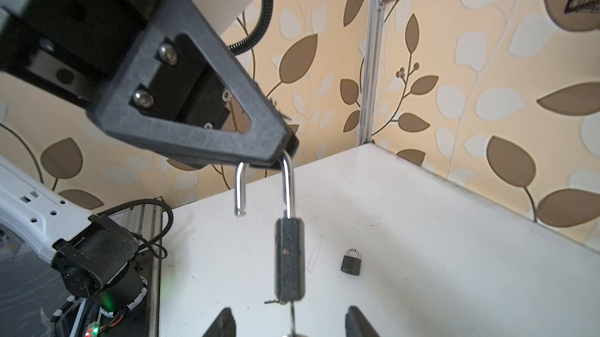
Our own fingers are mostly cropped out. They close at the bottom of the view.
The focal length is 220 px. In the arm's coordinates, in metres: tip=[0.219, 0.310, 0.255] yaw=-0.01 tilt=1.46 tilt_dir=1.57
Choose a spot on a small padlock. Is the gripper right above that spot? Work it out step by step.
Small padlock: pixel (350, 267)
Going straight down, the gripper lands at: (288, 319)
Error right in the picture ≈ 0.091 m
Error up in the picture ≈ 0.208 m
Picture right, in the arm's axes = (cos(yaw), sin(yaw)) = (cos(-0.01), sin(-0.01)) = (1.000, -0.010)
Picture up, in the arm's axes = (-sin(yaw), cos(yaw)) = (0.010, 1.000)
Move = error right · picture right + error up · picture up = 0.091 · (1.000, -0.010) + 0.208 · (0.010, 1.000) = (0.093, 0.207) m
Target = tip + move = (0.219, 0.310) + (0.093, 0.207) = (0.312, 0.517) m
Length of the move = √(0.093² + 0.207²) = 0.227 m
Lined up (within 0.02 m)? 0.227 ≥ 0.02, so no
